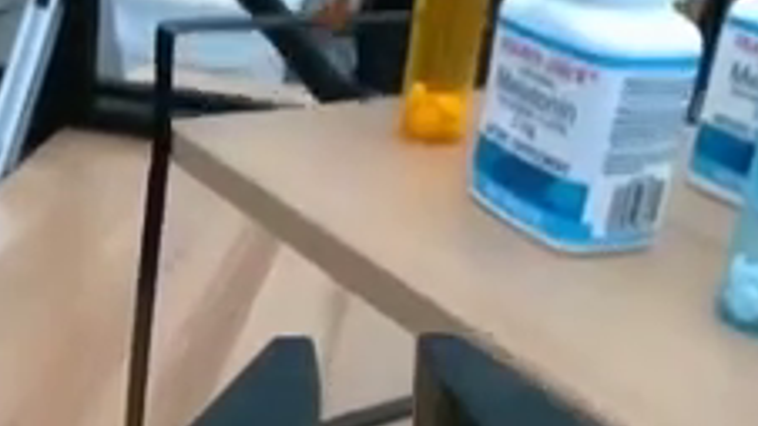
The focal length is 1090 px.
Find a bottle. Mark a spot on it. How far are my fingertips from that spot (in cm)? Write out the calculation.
Where the fingertips would meet: pixel (361, 374), depth ≈ 10.9 cm
Bottle: pixel (598, 38), depth ≈ 26.5 cm
Ahead = object depth - fingertip depth = 26.5 - 10.9 = 15.6 cm
Right of the fingertips ≈ 7.3 cm
Down from the fingertips ≈ -5.5 cm
Distance = √(ahead² + right² + down²) = √(15.6² + 7.3² + (-5.5)²) = 18.1 cm
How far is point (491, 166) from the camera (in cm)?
30.2
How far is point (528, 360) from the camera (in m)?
0.229
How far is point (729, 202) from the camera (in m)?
0.331
